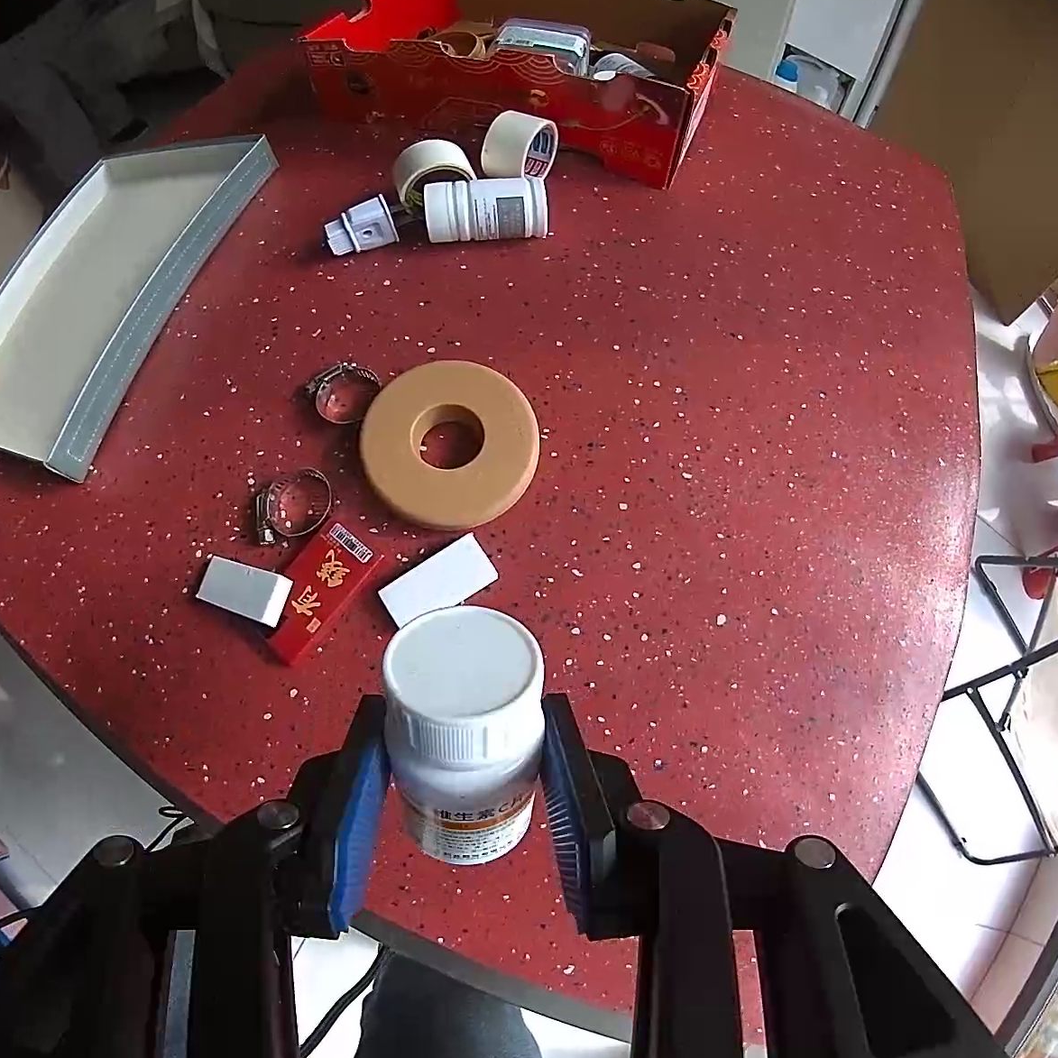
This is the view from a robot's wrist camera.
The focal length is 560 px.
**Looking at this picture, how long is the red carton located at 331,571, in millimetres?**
65 millimetres, roughly.

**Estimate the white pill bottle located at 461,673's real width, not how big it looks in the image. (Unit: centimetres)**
Roughly 2.9 centimetres.

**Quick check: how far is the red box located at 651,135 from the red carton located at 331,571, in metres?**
Roughly 0.329 metres in a straight line.

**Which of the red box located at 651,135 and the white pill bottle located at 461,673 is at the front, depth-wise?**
The white pill bottle, by the look of it.

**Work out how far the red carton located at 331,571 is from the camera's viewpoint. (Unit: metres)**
Around 0.252 metres.

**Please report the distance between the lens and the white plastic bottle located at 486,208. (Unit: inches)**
It's 10.5 inches away.

